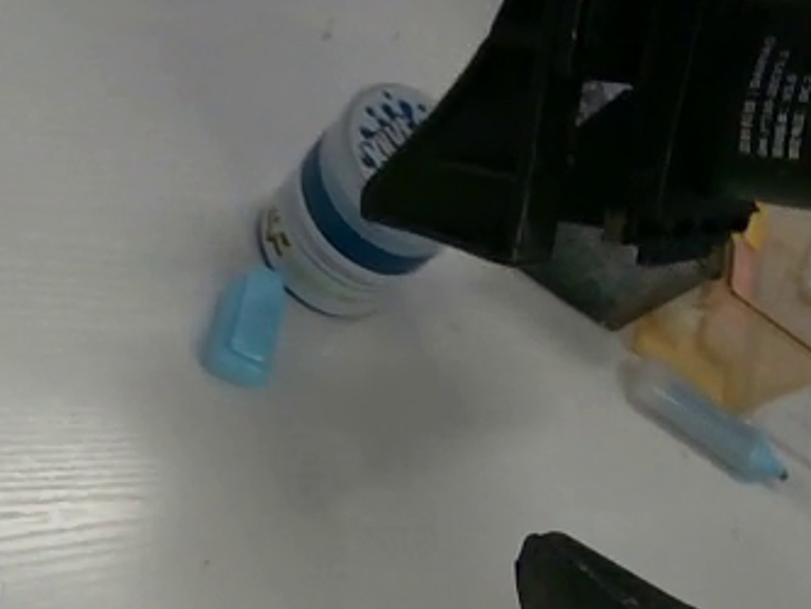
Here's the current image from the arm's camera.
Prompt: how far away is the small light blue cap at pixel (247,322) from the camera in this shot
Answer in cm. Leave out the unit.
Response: 34.9

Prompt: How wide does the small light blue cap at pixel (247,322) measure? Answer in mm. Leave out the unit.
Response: 24

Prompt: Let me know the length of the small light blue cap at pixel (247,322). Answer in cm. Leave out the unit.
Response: 4.4

